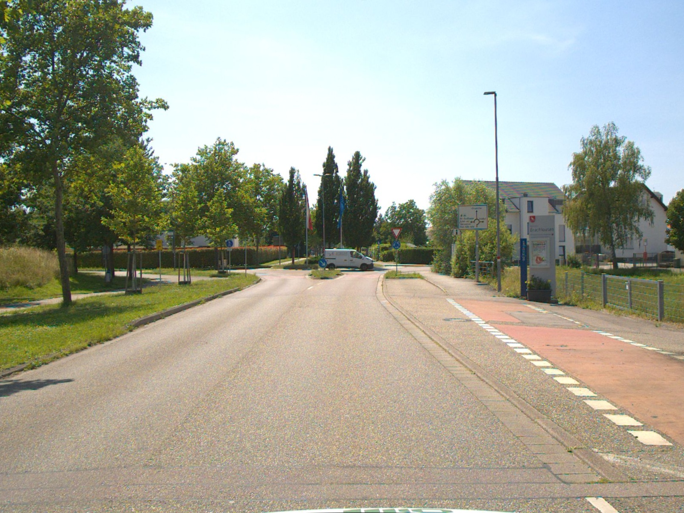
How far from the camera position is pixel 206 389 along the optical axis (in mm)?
7907

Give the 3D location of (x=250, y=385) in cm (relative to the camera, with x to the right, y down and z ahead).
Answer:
(-107, 145, 816)

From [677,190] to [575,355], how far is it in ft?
205

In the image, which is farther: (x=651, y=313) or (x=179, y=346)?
(x=651, y=313)

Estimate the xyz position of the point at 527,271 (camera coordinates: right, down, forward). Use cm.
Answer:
(740, 57, 2732)

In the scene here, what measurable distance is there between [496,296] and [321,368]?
60.0 feet

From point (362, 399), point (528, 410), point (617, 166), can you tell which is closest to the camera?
point (528, 410)

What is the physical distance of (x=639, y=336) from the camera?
14.1 m

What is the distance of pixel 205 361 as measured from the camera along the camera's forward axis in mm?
10302

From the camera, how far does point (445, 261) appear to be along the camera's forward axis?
174 feet

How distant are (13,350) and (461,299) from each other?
16.9 meters

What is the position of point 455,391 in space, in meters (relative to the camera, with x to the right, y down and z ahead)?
(1.29, 1.47, 7.88)

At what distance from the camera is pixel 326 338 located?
12931mm

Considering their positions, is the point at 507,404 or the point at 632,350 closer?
the point at 507,404

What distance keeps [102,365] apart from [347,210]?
62.8 m

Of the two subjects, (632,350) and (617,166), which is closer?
(632,350)

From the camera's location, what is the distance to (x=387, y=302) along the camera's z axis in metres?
23.1

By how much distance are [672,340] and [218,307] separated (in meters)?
13.3

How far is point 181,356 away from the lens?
435 inches

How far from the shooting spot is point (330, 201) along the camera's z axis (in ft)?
259

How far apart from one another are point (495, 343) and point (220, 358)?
473 cm

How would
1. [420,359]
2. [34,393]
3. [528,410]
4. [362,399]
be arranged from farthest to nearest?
[420,359] → [34,393] → [362,399] → [528,410]

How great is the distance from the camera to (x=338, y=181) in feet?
260
